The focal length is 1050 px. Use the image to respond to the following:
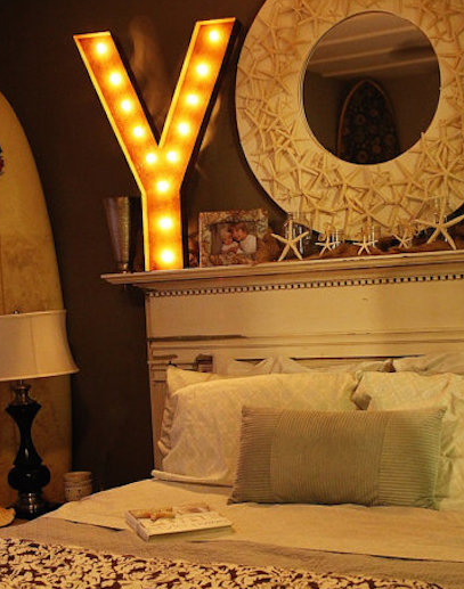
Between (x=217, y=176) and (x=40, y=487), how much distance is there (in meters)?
1.36

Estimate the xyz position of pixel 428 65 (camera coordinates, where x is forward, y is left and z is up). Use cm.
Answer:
(353, -66, 77)

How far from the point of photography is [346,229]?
369cm

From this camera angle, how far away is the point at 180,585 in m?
2.18

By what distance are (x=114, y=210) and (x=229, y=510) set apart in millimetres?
1538

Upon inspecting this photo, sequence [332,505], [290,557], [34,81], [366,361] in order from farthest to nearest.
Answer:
[34,81]
[366,361]
[332,505]
[290,557]

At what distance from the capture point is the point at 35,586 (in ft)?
7.32

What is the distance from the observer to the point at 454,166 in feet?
11.4

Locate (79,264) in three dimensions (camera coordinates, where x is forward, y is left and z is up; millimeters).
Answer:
(4407, 646, 125)

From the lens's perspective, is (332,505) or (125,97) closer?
(332,505)

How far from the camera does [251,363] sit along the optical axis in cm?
382

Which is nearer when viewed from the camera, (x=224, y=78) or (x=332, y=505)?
(x=332, y=505)

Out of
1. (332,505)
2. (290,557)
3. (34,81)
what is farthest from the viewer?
(34,81)

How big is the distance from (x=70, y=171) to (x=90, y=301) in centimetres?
56

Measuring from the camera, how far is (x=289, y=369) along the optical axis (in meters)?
3.57

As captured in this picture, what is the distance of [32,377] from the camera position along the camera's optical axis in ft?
12.6

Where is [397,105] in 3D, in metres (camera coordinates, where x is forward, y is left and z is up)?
(3.57, -0.56, 0.65)

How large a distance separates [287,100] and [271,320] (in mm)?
801

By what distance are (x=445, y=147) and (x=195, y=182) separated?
1.02 m

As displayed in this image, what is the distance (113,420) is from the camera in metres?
4.31

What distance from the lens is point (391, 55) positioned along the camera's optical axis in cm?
359

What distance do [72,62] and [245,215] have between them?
1.12 meters
